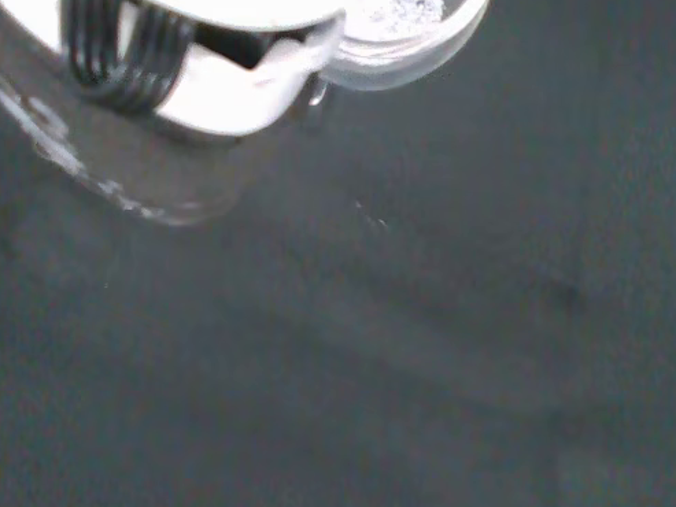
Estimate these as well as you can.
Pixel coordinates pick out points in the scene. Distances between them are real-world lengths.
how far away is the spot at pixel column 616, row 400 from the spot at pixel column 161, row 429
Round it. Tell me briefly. approx 20 centimeters
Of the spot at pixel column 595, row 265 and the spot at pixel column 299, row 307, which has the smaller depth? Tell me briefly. the spot at pixel column 299, row 307
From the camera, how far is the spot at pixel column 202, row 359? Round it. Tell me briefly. Its depth is about 31 centimeters.
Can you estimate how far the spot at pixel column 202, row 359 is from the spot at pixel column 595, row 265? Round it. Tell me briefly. roughly 20 centimeters
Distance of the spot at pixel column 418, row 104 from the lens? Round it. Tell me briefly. I'd say 40 centimeters.
